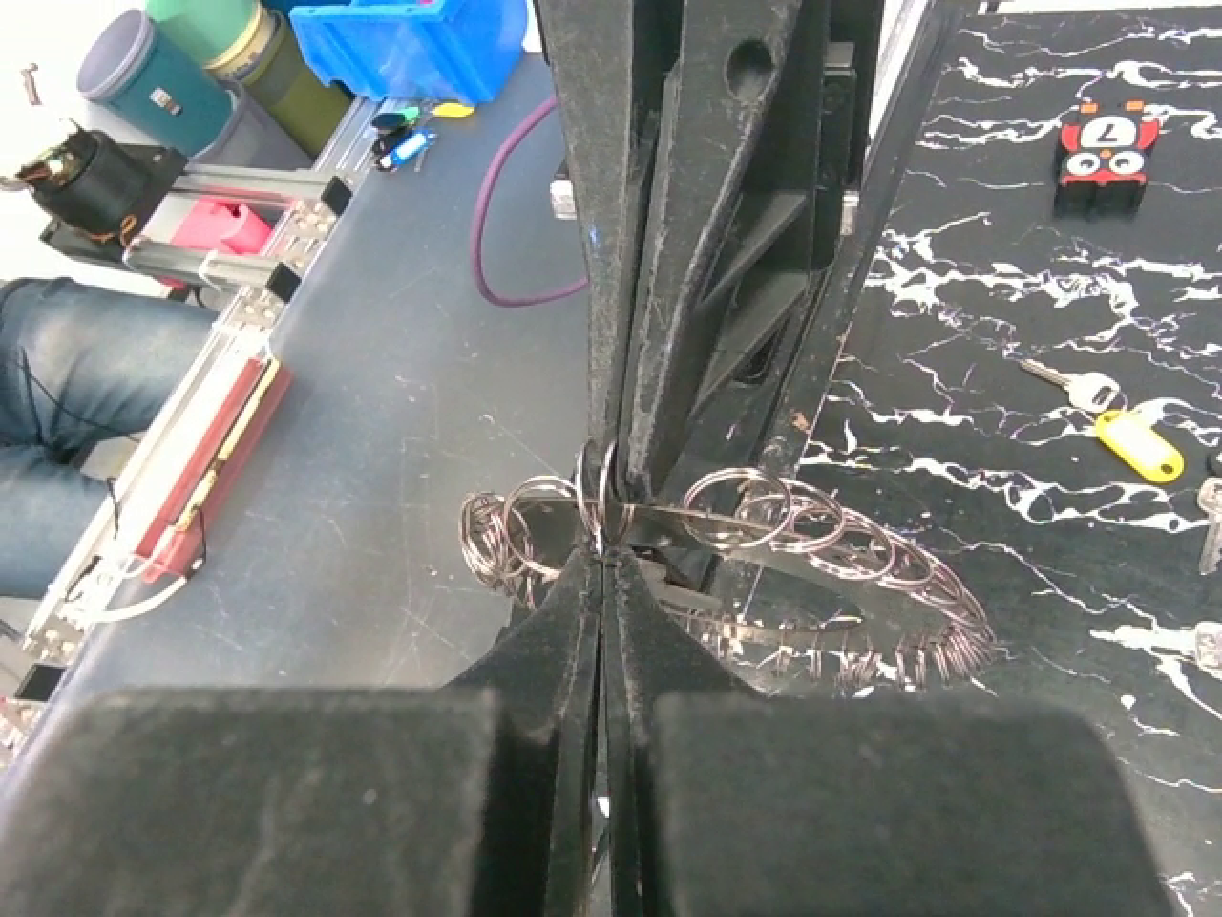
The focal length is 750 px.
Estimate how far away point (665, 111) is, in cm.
13.9
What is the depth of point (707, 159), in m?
0.134
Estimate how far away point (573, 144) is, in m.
0.142
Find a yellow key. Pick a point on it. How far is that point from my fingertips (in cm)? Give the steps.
Where the fingertips would meet: at (604, 566), depth ≈ 14.9 cm
Yellow key: at (1127, 434), depth ≈ 41.2 cm
Ahead = object depth - fingertip depth = 41.2 - 14.9 = 26.3 cm
Right of the fingertips ≈ 28.8 cm
Down from the fingertips ≈ -3.7 cm
Total distance = √(ahead² + right² + down²) = √(26.3² + 28.8² + (-3.7)²) = 39.2 cm
